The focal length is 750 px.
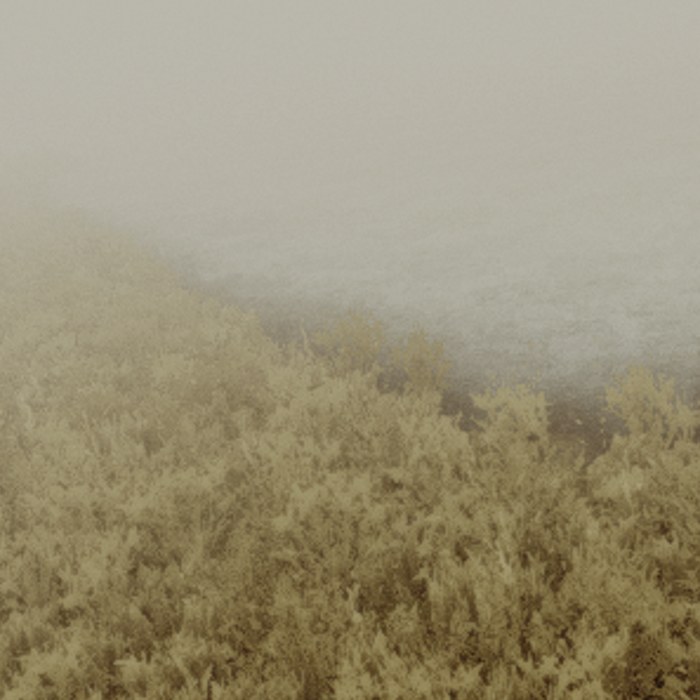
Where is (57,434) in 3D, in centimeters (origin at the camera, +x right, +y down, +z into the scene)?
(-211, 56, 591)

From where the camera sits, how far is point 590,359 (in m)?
7.36

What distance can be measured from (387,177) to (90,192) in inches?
443

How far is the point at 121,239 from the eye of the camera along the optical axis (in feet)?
44.0

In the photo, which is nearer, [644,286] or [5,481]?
[5,481]

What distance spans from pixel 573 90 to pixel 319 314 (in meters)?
34.1

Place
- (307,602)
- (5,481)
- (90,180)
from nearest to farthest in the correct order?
1. (307,602)
2. (5,481)
3. (90,180)

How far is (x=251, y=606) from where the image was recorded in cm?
420

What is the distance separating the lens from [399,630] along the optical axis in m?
4.44

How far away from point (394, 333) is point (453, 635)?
5.00 meters

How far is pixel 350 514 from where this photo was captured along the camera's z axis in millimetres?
4733

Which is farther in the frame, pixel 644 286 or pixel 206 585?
pixel 644 286

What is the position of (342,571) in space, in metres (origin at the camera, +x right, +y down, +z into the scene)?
(-0.02, 1.30, 4.92)

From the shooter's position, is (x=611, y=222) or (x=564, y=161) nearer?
(x=611, y=222)

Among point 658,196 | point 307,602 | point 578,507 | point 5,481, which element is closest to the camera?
point 307,602

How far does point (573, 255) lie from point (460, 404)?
16.2 feet

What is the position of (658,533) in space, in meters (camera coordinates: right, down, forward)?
(1.85, 1.06, 4.61)

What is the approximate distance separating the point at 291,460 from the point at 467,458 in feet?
3.72

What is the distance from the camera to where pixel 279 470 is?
16.6ft
